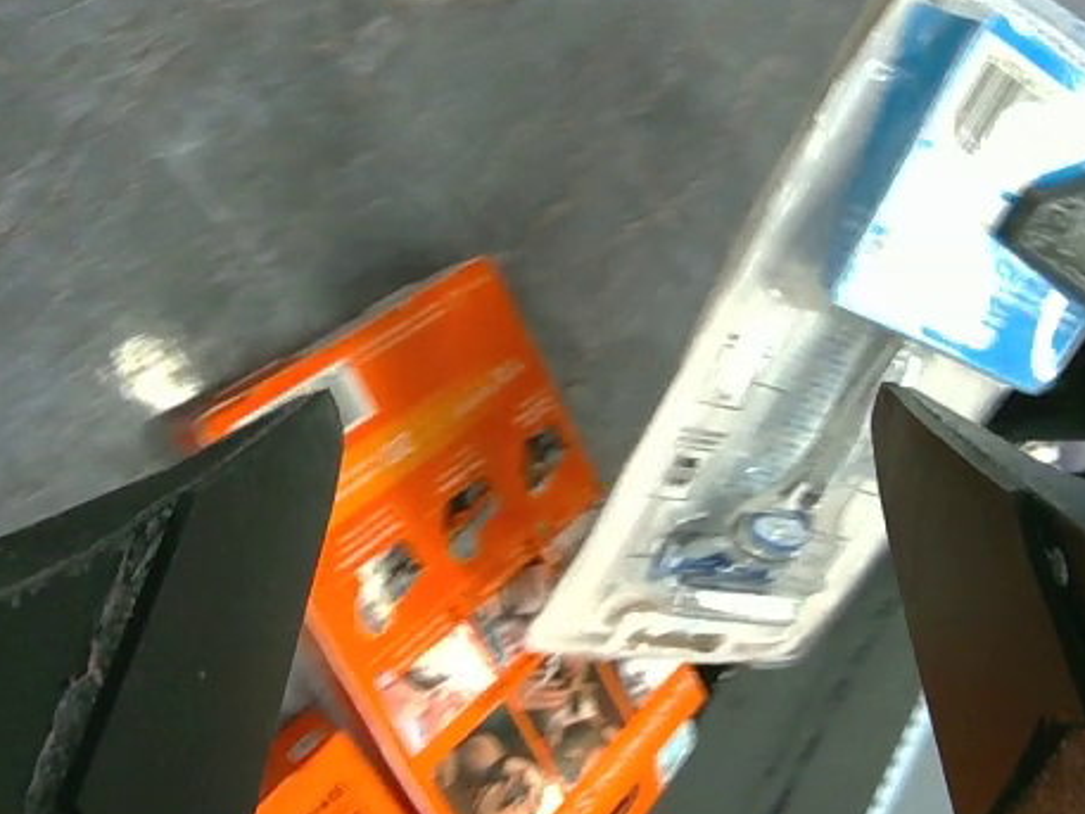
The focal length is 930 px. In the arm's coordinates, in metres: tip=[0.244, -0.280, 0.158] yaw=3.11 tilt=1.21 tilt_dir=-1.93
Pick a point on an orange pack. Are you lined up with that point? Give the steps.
Orange pack: pixel (535, 755)
Where the gripper would land, going straight down: (266, 449)
Error right in the picture: about 0.079 m
Error up in the picture: about -0.089 m
Picture right, in the arm's axes = (cos(yaw), sin(yaw)) = (cos(3.11), sin(3.11)) = (-1.000, 0.032)
Picture up, in the arm's axes = (-sin(yaw), cos(yaw)) = (-0.032, -1.000)
Move = error right * picture right + error up * picture up = 0.079 * (-1.000, 0.032) + (-0.089) * (-0.032, -1.000) = (-0.076, 0.092) m
Goal = tip + move = (0.244, -0.280) + (-0.076, 0.092) = (0.168, -0.188) m
Distance to move = sqrt((-0.076)^2 + 0.092^2) = 0.119 m
Lined up (within 0.02 m)? 0.119 >= 0.02, so no
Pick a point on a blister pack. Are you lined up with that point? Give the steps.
Blister pack: pixel (739, 528)
Where the gripper would land, going straight down: (266, 449)
Error right in the picture: about 0.086 m
Error up in the picture: about -0.021 m
Picture right, in the arm's axes = (cos(yaw), sin(yaw)) = (cos(3.11), sin(3.11)) = (-1.000, 0.032)
Picture up, in the arm's axes = (-sin(yaw), cos(yaw)) = (-0.032, -1.000)
Move = error right * picture right + error up * picture up = 0.086 * (-1.000, 0.032) + (-0.021) * (-0.032, -1.000) = (-0.085, 0.024) m
Goal = tip + move = (0.244, -0.280) + (-0.085, 0.024) = (0.159, -0.256) m
Distance to move = sqrt((-0.085)^2 + 0.024^2) = 0.088 m
Lined up (within 0.02 m)? 0.088 >= 0.02, so no
